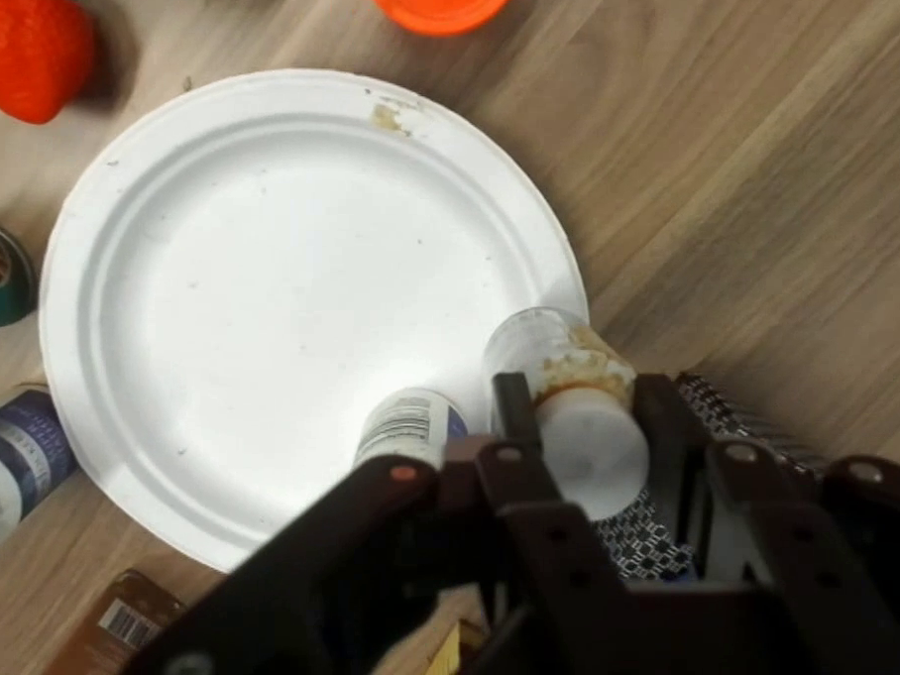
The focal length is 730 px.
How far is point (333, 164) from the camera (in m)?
0.28
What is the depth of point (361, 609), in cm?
10.6
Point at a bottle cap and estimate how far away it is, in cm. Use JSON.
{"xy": [592, 435], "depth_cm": 15.3}
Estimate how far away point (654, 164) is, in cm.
28.7
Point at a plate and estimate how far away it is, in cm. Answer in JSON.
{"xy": [305, 240], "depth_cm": 29.5}
